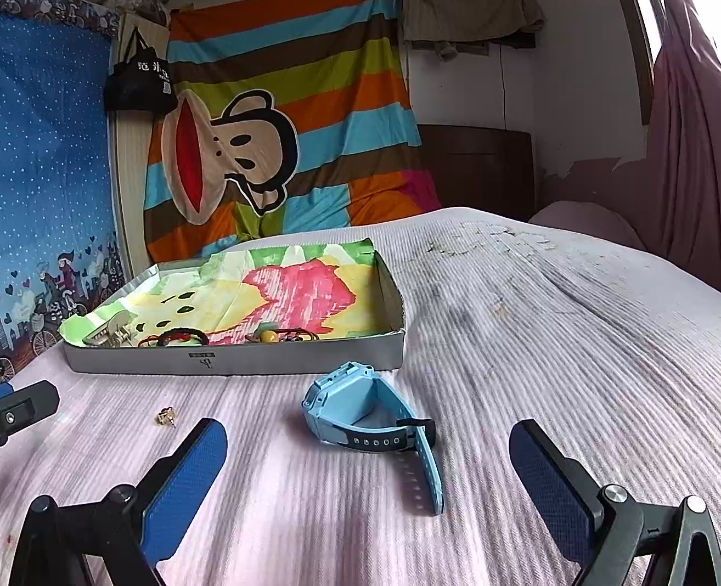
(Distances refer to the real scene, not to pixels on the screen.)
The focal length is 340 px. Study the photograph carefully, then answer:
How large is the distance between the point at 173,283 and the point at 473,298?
1.350 feet

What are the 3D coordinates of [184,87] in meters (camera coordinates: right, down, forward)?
(-0.857, -1.029, 1.262)

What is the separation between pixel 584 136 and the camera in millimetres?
1132

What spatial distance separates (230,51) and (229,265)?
1.586 meters

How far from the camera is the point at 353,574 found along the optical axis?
0.366ft

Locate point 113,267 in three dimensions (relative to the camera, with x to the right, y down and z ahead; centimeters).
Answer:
(-94.7, -12.3, 104.5)

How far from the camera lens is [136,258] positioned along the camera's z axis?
124.8 cm

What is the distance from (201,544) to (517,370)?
0.740 feet

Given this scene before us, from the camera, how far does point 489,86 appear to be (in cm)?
148.6

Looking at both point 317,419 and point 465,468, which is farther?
point 317,419

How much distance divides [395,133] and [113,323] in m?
1.496

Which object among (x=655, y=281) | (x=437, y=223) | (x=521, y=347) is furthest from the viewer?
(x=437, y=223)

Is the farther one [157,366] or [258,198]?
[258,198]

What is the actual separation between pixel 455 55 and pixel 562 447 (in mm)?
1859

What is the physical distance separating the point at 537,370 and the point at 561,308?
10.0 centimetres

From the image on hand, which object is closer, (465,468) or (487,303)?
(465,468)

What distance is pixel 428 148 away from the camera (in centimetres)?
158.0

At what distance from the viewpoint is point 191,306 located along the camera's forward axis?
1.270 feet

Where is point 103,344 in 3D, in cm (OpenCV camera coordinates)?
(-24.4, 4.1, 24.9)

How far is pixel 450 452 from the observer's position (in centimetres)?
16.8

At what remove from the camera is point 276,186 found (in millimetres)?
1450

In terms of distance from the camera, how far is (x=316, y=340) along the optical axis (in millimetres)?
248

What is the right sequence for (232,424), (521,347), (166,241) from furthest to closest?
(166,241), (521,347), (232,424)
